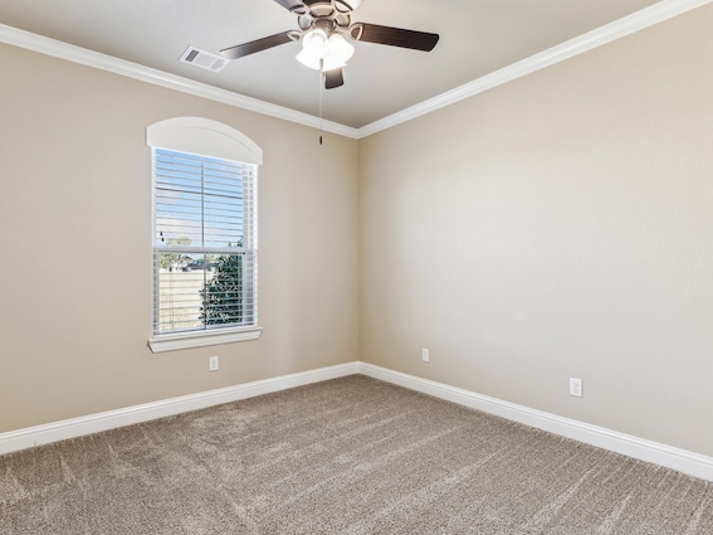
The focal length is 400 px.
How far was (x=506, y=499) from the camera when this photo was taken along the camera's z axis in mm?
2131

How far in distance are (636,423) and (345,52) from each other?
2810 mm

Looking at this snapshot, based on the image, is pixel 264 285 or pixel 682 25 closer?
pixel 682 25

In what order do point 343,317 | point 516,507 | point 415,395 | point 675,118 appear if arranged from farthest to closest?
point 343,317 → point 415,395 → point 675,118 → point 516,507

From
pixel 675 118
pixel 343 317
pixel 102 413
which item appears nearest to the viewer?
pixel 675 118

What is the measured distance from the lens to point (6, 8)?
90.8 inches

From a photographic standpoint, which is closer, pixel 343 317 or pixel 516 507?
pixel 516 507

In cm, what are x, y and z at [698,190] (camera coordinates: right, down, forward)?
(194, -44, 235)

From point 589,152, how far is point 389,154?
193 cm

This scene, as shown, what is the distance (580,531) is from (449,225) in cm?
238

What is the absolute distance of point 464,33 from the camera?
265 cm

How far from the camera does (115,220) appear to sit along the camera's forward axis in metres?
2.97

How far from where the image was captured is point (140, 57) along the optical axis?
9.45 feet

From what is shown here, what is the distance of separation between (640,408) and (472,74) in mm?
2646

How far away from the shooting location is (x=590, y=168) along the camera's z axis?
2.77 meters

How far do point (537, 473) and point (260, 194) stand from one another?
10.0 ft

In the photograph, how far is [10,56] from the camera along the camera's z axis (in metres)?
2.55

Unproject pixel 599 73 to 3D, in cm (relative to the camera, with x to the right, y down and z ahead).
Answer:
(160, -128, 272)

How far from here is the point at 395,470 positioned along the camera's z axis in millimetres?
2412

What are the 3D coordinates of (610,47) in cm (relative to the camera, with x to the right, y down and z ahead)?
(164, -142, 266)

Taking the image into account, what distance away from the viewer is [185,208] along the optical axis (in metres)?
3.33

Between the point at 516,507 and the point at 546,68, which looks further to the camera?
the point at 546,68

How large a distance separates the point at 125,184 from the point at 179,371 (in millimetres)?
1551
